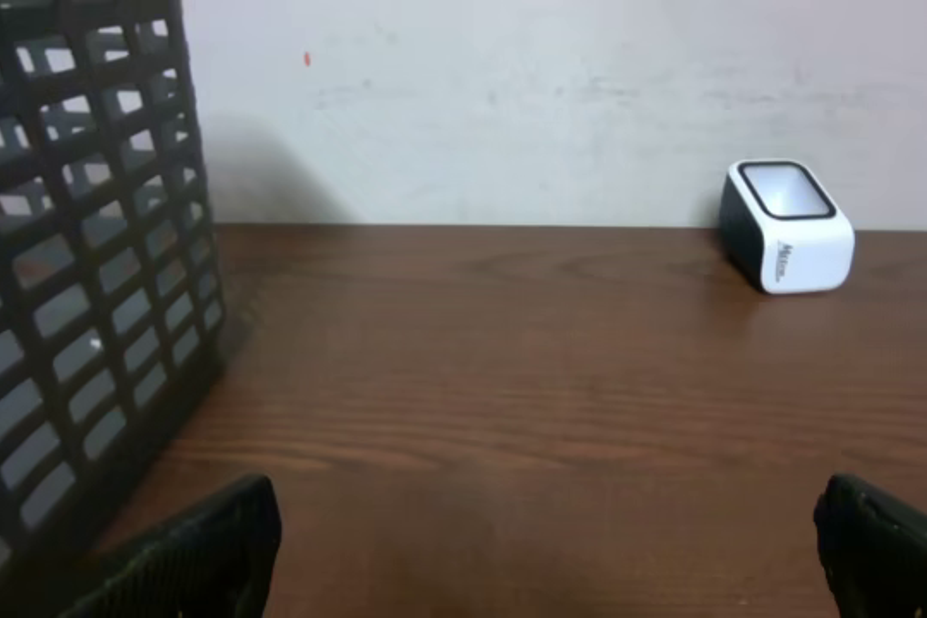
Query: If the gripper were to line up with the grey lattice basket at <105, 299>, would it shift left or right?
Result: left
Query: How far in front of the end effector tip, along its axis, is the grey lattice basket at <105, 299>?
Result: 16 centimeters
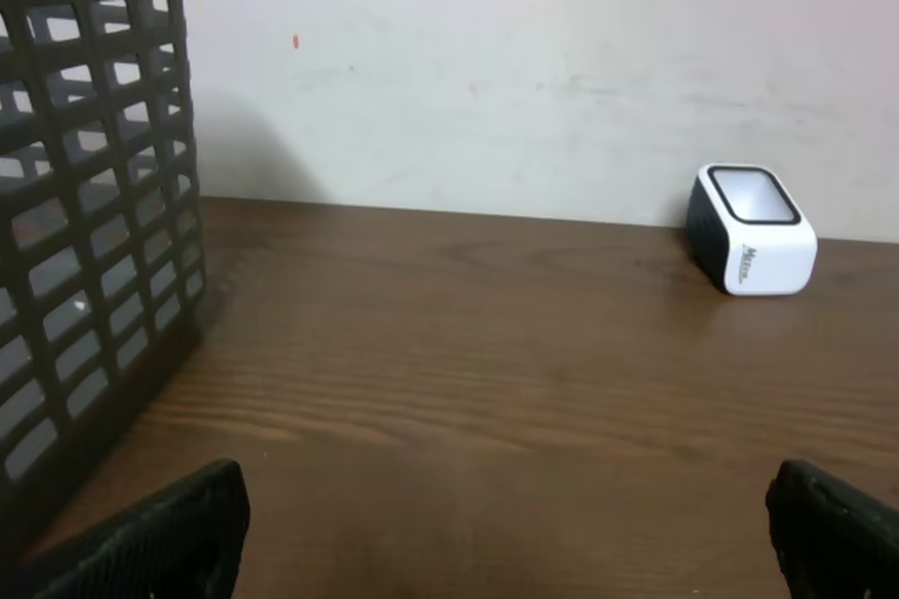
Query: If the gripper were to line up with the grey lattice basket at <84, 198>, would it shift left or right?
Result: left
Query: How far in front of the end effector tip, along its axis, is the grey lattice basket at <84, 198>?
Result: 16 centimeters
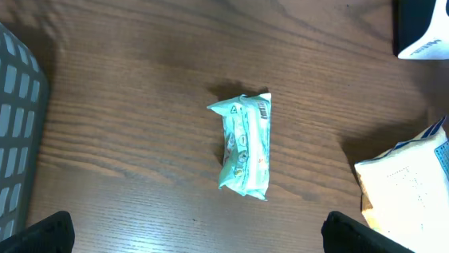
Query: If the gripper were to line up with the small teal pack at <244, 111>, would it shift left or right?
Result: right
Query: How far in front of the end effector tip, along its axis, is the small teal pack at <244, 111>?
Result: 19 centimeters
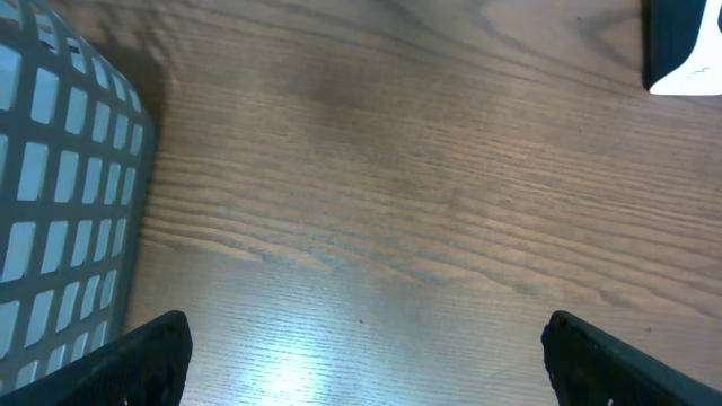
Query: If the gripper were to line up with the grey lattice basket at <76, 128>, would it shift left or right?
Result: left
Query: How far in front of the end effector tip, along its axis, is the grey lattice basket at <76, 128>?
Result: 12 centimeters
